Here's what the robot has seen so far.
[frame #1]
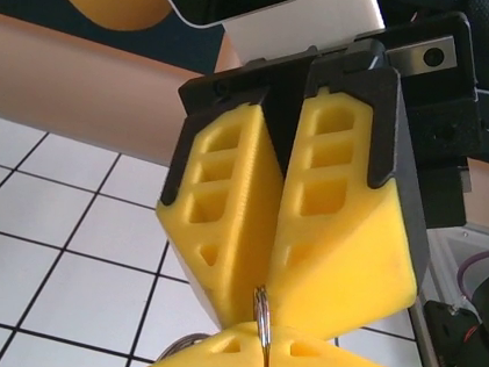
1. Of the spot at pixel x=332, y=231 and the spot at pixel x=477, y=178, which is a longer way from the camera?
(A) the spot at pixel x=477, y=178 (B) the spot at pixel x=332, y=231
A
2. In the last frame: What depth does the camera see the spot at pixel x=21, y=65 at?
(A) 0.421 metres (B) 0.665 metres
B
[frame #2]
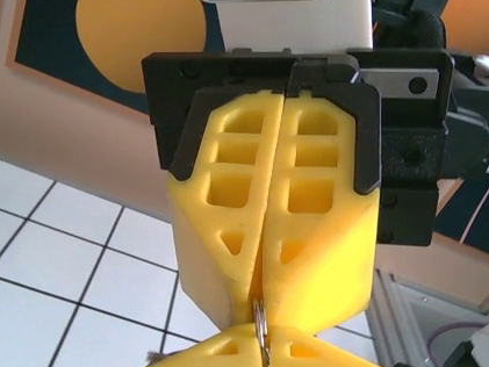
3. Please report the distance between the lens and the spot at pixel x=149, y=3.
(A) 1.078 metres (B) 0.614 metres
B
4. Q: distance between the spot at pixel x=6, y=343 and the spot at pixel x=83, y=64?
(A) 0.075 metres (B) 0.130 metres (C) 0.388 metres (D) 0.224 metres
C
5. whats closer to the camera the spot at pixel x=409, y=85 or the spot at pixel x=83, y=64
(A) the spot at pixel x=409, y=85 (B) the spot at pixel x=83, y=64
A
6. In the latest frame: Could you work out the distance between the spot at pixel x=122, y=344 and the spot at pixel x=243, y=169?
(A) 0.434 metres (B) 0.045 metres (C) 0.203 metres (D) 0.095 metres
A
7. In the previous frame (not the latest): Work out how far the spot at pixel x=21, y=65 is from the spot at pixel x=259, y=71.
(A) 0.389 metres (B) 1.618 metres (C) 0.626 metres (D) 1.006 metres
C
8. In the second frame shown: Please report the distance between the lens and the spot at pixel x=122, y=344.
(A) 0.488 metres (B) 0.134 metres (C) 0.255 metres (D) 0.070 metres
A
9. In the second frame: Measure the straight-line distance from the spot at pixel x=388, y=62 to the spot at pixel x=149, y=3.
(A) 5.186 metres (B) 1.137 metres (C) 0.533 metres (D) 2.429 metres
C
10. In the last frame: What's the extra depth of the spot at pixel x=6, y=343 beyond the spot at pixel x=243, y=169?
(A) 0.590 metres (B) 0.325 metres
B
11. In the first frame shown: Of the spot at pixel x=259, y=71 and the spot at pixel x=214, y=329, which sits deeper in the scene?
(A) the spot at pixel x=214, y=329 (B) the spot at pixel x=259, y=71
A
